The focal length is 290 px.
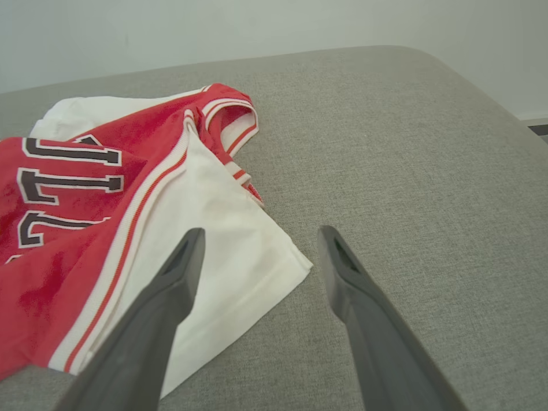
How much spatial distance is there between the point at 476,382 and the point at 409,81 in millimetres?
319

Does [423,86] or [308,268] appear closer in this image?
[308,268]

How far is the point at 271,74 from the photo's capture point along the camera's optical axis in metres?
0.356

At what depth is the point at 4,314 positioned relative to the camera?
0.143 metres

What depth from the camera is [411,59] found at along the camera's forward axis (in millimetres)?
404

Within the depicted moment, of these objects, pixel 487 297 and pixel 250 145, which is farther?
pixel 250 145

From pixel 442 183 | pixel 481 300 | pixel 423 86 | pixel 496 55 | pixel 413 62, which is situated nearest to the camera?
pixel 481 300

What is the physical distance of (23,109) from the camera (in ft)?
1.051

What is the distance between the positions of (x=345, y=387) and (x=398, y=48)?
0.472 m

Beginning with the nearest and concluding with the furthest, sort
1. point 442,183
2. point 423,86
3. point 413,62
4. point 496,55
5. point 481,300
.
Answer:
point 481,300 < point 442,183 < point 423,86 < point 413,62 < point 496,55

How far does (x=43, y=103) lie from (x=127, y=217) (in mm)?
275

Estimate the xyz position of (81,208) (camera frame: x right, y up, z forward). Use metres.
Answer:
(-0.134, -0.002, 0.195)

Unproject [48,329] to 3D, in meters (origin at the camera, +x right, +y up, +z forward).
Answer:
(-0.124, -0.068, 0.146)

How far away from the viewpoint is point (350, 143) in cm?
25.4

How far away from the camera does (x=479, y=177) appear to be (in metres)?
0.227

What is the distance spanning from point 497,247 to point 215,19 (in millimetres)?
540

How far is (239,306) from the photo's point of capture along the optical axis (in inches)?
6.33

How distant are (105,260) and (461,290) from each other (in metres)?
0.216

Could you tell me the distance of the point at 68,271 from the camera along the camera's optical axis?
16.2 centimetres

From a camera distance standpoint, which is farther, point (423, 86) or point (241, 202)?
point (423, 86)

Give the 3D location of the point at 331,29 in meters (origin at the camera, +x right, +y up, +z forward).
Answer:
(0.106, 0.323, 0.542)

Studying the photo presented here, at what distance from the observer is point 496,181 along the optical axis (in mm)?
225

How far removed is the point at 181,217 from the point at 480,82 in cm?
74.8
